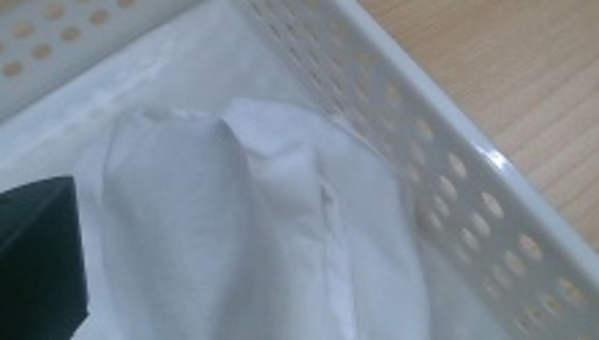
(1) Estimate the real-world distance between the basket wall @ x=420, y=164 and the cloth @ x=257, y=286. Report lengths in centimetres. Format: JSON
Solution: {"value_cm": 6.8}
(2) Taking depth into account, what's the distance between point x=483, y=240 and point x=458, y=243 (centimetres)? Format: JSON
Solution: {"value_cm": 2.0}
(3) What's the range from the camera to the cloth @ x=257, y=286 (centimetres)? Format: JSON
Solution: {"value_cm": 16.9}
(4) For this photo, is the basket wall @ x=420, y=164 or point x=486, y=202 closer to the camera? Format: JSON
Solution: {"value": "point x=486, y=202"}
